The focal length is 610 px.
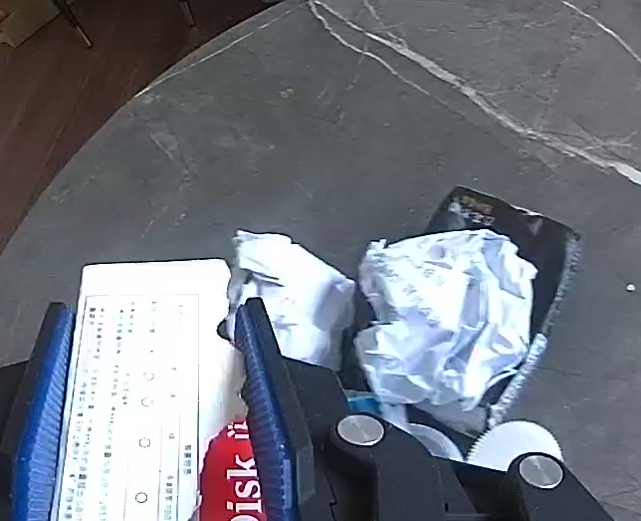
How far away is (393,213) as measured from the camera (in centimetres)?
24.8

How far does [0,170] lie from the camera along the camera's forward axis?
119.0cm

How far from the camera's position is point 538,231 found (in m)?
0.20

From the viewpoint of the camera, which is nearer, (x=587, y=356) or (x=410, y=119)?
(x=587, y=356)

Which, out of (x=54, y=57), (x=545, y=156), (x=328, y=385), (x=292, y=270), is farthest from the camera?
(x=54, y=57)

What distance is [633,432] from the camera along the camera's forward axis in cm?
17.8

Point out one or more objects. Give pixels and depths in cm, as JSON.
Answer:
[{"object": "white SanDisk box", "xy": [136, 442], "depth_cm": 10.1}]

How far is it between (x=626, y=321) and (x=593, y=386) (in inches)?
1.05

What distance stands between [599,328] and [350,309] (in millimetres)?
90

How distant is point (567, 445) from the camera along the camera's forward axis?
182 millimetres

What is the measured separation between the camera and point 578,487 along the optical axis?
0.08 meters

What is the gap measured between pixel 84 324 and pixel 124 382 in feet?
0.05

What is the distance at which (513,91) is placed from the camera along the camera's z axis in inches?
10.54

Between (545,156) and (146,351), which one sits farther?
(545,156)

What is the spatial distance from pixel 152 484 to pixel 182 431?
1.1 centimetres

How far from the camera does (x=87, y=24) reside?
1455mm

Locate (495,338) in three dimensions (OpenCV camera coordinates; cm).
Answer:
(4.9, 2.2, 16.4)

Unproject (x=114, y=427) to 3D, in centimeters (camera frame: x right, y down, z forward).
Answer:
(-3.5, 3.1, 10.1)
